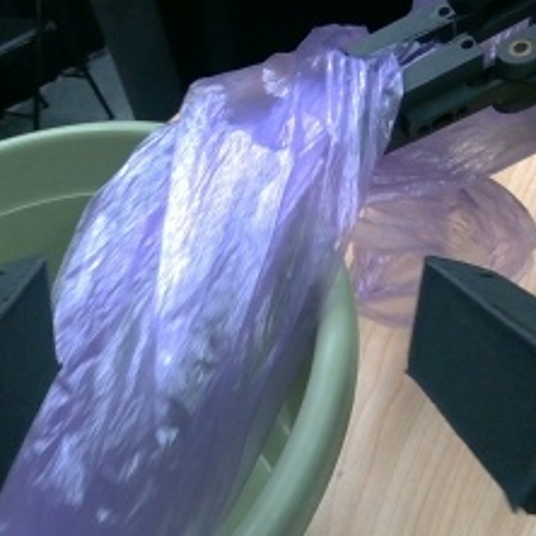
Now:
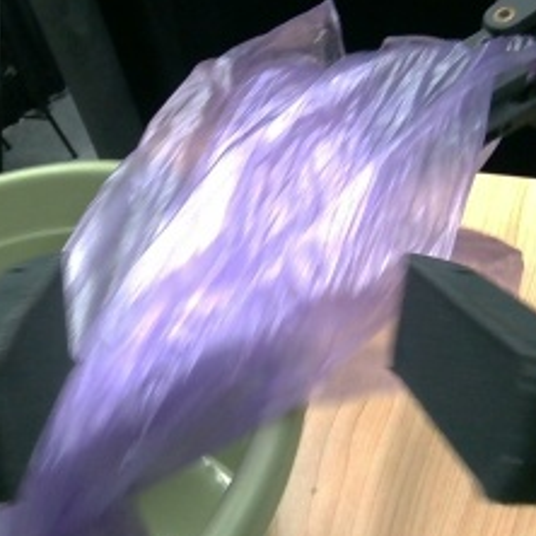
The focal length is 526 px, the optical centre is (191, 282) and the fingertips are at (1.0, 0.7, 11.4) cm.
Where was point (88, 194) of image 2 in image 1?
[117, 159]
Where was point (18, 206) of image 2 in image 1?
[49, 166]
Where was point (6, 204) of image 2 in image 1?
[36, 163]
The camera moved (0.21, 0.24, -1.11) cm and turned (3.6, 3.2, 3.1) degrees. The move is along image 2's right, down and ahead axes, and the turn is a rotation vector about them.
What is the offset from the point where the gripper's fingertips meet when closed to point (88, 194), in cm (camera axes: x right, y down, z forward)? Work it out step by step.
Same point in image 1: (117, 159)
Lens distortion: small
Corrected for the turn = (117, 159) rotated by (-3.6, -3.2, -3.1) degrees = (82, 197)
Shift in x = 82 - 88 = -6 px, too small to triangulate
Depth ≈ 23.4 cm
Right of the camera = (x - centre x) * depth / focal length = (88 - 191) * 23.4 / 526 = -4.6 cm
Down from the camera = (y - centre y) * depth / focal length = (194 - 282) * 23.4 / 526 = -3.9 cm
Offset = (right, down, depth) - fingertips = (-4.6, -3.9, 23.4) - (1.0, 0.7, 11.4) = (-5.6, -4.6, 12.0) cm
Between the fingers? no
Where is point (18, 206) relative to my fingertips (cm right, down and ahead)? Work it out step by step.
Same point in image 1: (49, 166)
Lens distortion: small
Corrected for the turn = (49, 166) rotated by (-3.6, -3.2, -3.1) degrees = (14, 207)
Shift in x = 14 - 18 = -4 px, too small to triangulate
Depth ≈ 24.5 cm
Right of the camera = (x - centre x) * depth / focal length = (18 - 191) * 24.5 / 526 = -8.1 cm
Down from the camera = (y - centre y) * depth / focal length = (206 - 282) * 24.5 / 526 = -3.5 cm
Offset = (right, down, depth) - fingertips = (-8.1, -3.5, 24.5) - (1.0, 0.7, 11.4) = (-9.1, -4.2, 13.1) cm
Between the fingers? no
